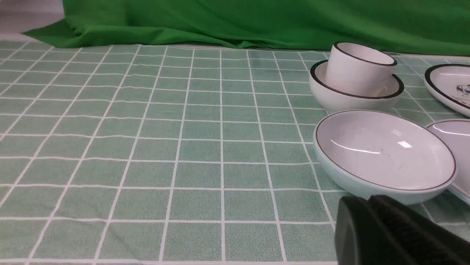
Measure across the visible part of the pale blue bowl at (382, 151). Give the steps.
True span ≈ 12.2 cm
Opposite edges: (314, 147), (455, 166)
Span in pixels = √((455 - 314)² + (166 - 147)²) = 142 px
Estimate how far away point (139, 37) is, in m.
0.564
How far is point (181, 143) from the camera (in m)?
0.357
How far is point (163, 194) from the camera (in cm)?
29.5
